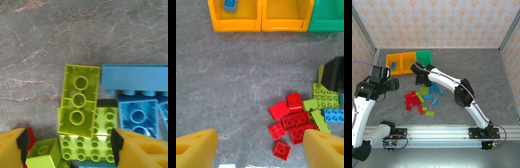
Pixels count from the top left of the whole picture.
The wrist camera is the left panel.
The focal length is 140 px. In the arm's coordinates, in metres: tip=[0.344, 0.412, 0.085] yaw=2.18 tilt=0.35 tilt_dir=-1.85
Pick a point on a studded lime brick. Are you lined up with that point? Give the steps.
Studded lime brick: at (96, 148)
Spot straight below the gripper: (78, 114)
Offset right in the image ≈ 0.018 m
Offset up in the image ≈ -0.046 m
Image right, in the arm's axes = (cos(yaw), sin(yaw)) = (cos(2.18), sin(2.18)) = (-0.572, 0.820)
Image up, in the arm's axes = (-sin(yaw), cos(yaw)) = (-0.820, -0.572)
Move = offset right × image right + offset up × image up = 0.018 × (-0.572, 0.820) + (-0.046) × (-0.820, -0.572) = (0.027, 0.041) m
New position = tip + move = (0.344, 0.412) + (0.027, 0.041) = (0.371, 0.453) m
Length of the move = √(0.027² + 0.041²) = 0.049 m
Lined up (within 0.02 m)? 0.049 ≥ 0.02, so no
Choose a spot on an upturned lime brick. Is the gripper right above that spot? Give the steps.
Upturned lime brick: at (79, 99)
Spot straight below the gripper: (78, 114)
Offset right in the image ≈ 0.000 m
Offset up in the image ≈ 0.012 m
Image right, in the arm's axes = (cos(yaw), sin(yaw)) = (cos(2.18), sin(2.18)) = (-0.572, 0.820)
Image up, in the arm's axes = (-sin(yaw), cos(yaw)) = (-0.820, -0.572)
Move = offset right × image right + offset up × image up = 0.000 × (-0.572, 0.820) + 0.012 × (-0.820, -0.572) = (-0.010, -0.007) m
New position = tip + move = (0.344, 0.412) + (-0.010, -0.007) = (0.334, 0.405) m
Length of the move = √((-0.010)² + (-0.007)²) = 0.012 m
Lined up (within 0.02 m)? 0.012 < 0.02, so yes
